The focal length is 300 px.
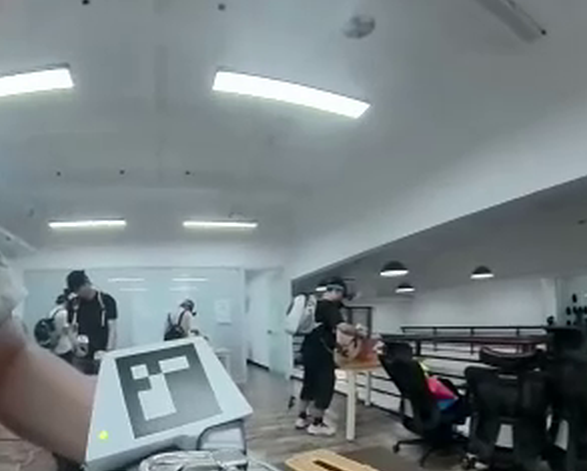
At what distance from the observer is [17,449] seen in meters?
1.61

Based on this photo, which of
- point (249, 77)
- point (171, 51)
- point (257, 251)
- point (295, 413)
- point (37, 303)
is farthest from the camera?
point (257, 251)

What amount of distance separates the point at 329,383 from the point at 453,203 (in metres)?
2.35

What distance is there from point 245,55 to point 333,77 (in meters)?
0.94

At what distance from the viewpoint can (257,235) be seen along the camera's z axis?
6.62m

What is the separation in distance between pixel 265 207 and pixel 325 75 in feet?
11.49

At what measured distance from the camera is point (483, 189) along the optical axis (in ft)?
9.73

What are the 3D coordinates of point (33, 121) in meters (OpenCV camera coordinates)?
(-3.020, -1.652, 2.972)

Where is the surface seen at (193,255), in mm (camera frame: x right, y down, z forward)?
(-1974, 343, 5869)

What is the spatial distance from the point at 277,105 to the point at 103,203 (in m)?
3.67

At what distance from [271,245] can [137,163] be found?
10.603 feet

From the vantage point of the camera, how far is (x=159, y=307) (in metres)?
5.20

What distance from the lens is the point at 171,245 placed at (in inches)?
226.06

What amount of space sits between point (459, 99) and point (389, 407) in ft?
12.08

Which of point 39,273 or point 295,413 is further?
point 39,273

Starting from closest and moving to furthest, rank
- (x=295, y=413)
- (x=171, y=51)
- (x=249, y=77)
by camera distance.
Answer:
(x=249, y=77), (x=171, y=51), (x=295, y=413)

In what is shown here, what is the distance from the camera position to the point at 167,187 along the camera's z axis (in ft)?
17.73

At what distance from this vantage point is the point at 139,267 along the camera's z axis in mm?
5318

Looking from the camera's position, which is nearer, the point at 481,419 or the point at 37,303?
the point at 481,419

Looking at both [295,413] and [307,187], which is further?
[307,187]

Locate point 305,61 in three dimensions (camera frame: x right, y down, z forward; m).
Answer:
(0.169, -1.764, 3.105)

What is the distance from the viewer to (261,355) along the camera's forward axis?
6132 mm

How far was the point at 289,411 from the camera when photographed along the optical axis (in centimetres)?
353.6
